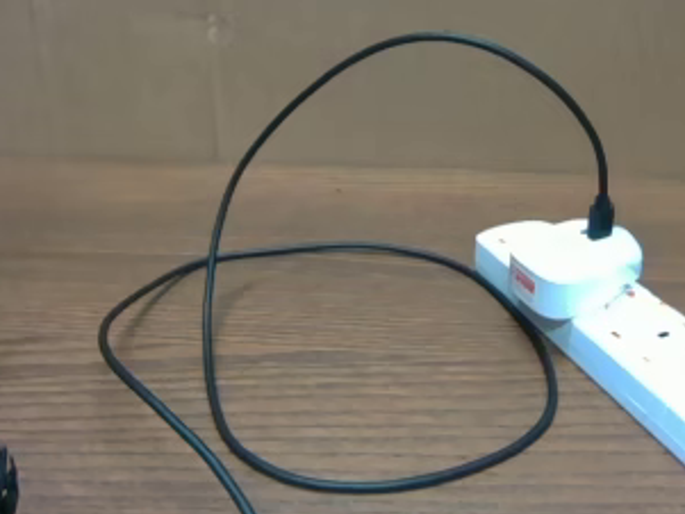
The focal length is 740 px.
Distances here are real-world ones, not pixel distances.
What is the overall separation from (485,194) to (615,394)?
243 millimetres

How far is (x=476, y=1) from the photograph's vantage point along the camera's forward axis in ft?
1.819

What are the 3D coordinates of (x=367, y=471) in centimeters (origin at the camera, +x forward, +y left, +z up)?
(34.3, -1.2, -9.7)

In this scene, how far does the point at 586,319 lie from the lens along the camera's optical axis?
1.278ft

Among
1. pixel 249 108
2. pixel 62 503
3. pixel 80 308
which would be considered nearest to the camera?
pixel 62 503

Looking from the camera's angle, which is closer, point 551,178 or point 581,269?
point 581,269

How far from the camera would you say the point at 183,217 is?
564mm

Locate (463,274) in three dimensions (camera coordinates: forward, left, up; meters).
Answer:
(0.484, -0.080, -0.011)

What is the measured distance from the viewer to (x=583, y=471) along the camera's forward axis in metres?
0.338

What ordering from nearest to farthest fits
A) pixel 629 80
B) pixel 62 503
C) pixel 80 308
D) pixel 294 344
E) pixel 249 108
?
pixel 62 503 → pixel 294 344 → pixel 80 308 → pixel 629 80 → pixel 249 108

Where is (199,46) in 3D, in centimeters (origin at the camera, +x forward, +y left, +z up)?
(60.2, 11.7, 17.3)

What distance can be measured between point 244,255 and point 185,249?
4.4cm

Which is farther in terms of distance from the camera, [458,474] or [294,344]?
[294,344]

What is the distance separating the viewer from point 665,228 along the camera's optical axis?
527 millimetres

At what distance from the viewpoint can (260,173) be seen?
0.628 meters

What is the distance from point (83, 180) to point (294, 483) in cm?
38.4

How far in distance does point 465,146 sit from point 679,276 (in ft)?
0.702

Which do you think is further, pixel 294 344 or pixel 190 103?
pixel 190 103

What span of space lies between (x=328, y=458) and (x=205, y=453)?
0.056m

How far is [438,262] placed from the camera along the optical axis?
0.498 meters

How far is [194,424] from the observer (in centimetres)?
37.4

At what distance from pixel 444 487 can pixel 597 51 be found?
382mm

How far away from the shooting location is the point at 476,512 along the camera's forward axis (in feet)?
1.052
